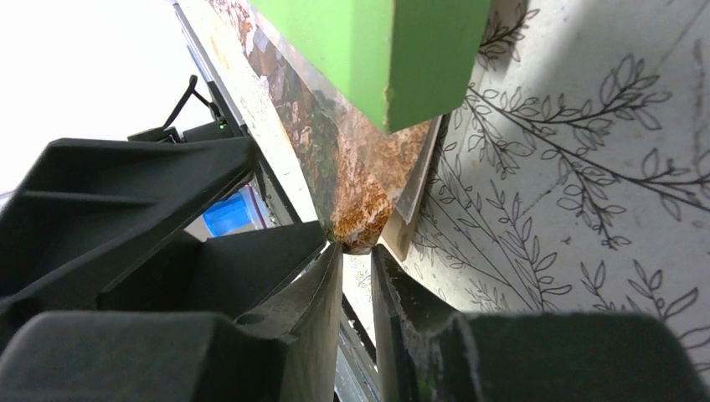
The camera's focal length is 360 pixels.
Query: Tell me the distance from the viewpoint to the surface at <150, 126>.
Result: 747 mm
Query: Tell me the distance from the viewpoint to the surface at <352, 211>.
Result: 141 mm
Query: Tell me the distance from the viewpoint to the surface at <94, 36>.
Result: 599 mm
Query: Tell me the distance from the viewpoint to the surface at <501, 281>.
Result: 107 mm
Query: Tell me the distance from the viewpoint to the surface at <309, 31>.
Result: 84 mm
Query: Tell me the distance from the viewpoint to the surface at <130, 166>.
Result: 138 mm
